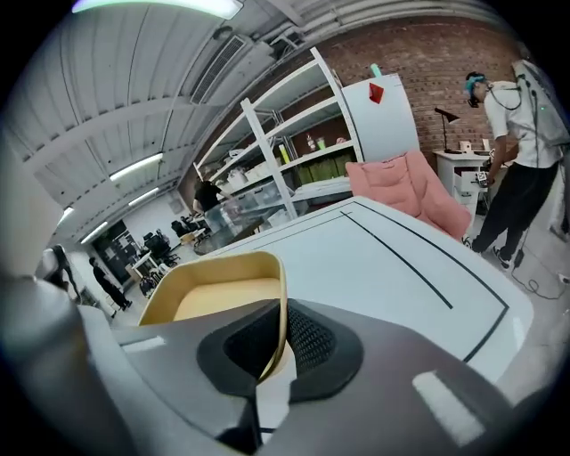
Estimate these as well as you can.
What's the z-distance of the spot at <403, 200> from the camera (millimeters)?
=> Along the camera's viewing axis, the spot at <403, 200> is 810 mm out.
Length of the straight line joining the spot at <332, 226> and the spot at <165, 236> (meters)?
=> The vector from the spot at <332, 226> to the spot at <165, 236> has a length of 5.44 m.
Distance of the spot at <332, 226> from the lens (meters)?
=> The distance between the lens and the spot at <332, 226> is 0.40 m.
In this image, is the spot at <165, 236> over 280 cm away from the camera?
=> Yes
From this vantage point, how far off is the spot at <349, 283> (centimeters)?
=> The spot at <349, 283> is at a depth of 22 cm.
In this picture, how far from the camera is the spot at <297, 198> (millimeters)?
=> From the lens, the spot at <297, 198> is about 1727 mm away.
